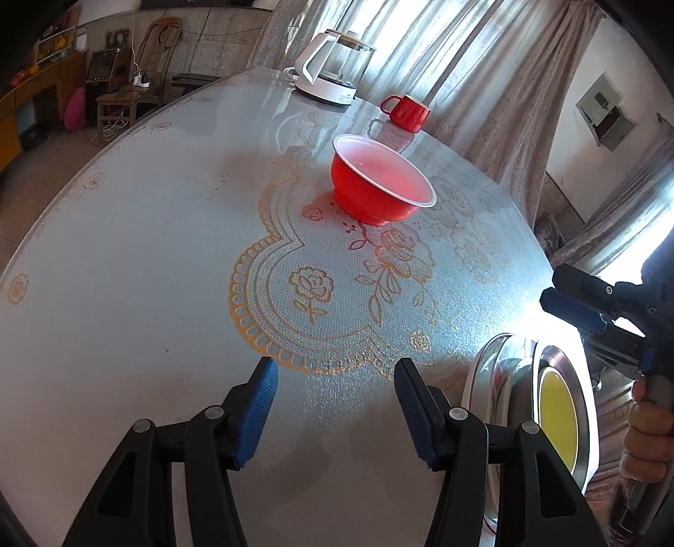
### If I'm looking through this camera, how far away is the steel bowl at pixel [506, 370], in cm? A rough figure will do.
The camera is 17 centimeters from the steel bowl at pixel [506, 370].

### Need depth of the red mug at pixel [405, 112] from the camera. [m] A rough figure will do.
Roughly 0.51 meters from the viewpoint.

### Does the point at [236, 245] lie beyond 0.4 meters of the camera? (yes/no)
no

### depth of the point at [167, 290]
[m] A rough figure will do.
0.13 meters or so.

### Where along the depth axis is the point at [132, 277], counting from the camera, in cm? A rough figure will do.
Estimated at 13 centimeters.

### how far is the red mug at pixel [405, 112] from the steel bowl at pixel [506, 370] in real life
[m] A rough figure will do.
Around 0.62 meters, point to point.

